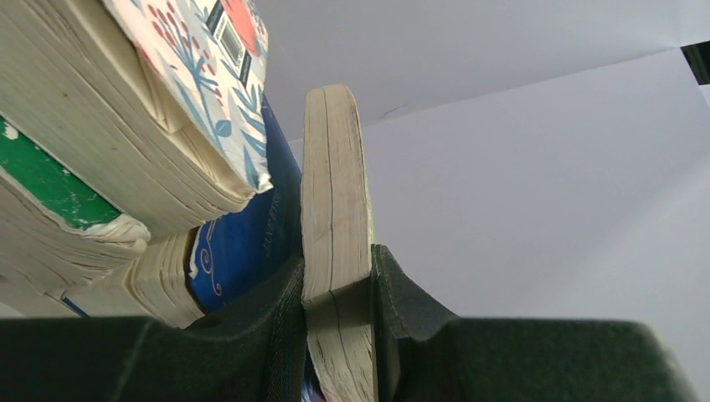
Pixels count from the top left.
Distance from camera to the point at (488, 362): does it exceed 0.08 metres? Nope
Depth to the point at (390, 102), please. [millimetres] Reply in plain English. The camera sees the point at (390, 102) at a depth of 708 millimetres.
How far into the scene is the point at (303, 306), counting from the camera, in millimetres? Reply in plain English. The estimated depth of the point at (303, 306) from the camera is 113 millimetres.
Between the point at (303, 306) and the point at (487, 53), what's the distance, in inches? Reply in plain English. The estimated distance from the point at (487, 53) to the point at (303, 306) is 24.4 inches.
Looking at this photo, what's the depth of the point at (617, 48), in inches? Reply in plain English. The depth of the point at (617, 48) is 25.2 inches.
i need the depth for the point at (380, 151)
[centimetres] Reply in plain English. Looking through the camera, the point at (380, 151) is about 75.2 centimetres away.
